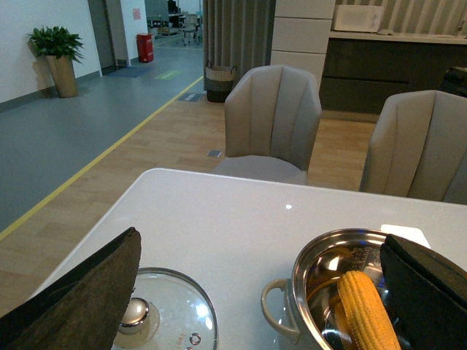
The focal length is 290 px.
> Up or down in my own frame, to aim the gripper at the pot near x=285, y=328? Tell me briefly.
Shift down.
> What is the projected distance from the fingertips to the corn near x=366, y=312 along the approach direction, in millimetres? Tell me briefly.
133 mm from the fingertips.
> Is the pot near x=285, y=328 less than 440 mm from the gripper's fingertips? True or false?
True
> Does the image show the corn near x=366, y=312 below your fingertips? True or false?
True.
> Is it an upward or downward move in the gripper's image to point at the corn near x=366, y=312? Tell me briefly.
Down, in its own frame.
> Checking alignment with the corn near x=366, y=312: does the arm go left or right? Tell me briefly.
Right!
